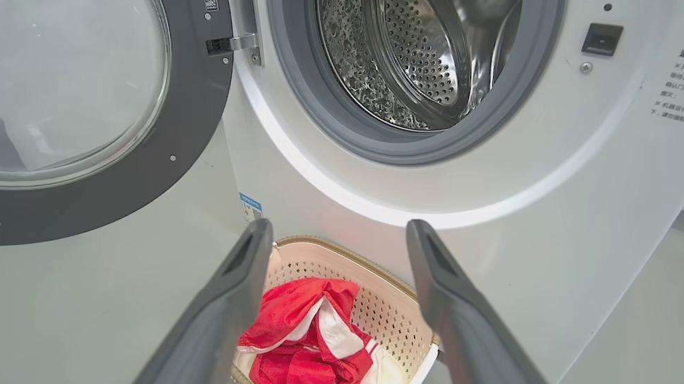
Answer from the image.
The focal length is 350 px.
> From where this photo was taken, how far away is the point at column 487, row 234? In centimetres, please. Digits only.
37.5
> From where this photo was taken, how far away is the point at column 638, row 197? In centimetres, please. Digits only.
28.2
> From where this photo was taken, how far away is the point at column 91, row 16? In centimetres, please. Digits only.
34.2
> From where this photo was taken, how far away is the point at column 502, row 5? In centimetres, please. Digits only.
64.2
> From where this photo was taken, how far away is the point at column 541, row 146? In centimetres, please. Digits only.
32.8
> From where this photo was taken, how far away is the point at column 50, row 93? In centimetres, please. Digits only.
33.9
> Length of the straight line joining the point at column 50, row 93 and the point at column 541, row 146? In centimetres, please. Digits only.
48.4
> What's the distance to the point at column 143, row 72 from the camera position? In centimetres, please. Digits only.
38.8
